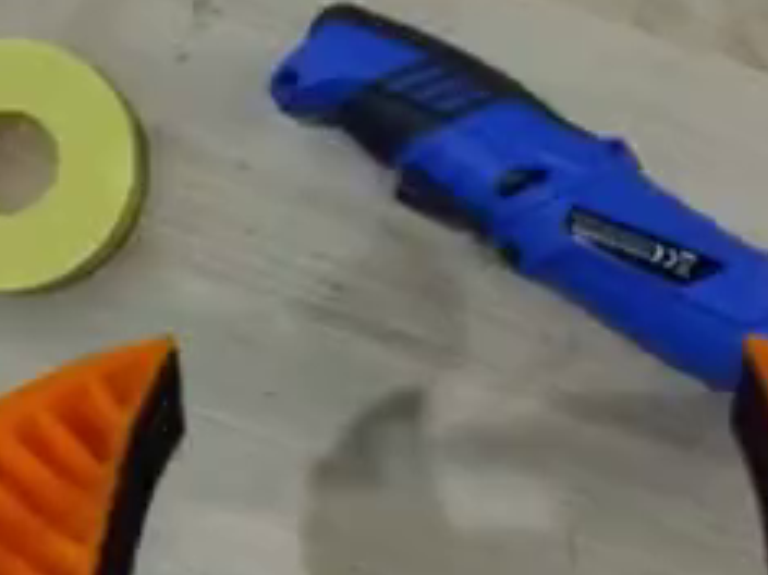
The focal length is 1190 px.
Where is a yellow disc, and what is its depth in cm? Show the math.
Location: (34, 246)
Endpoints: (13, 40), (13, 289)
Size in the image = 289 - 40 = 249 px
Actual size ≈ 8.8 cm
Distance = focal length · actual size / size in the image = 1190 · 8.8 / 249 = 42.1 cm
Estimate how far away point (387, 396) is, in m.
0.422
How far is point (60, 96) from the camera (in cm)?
41.8
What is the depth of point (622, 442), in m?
0.420
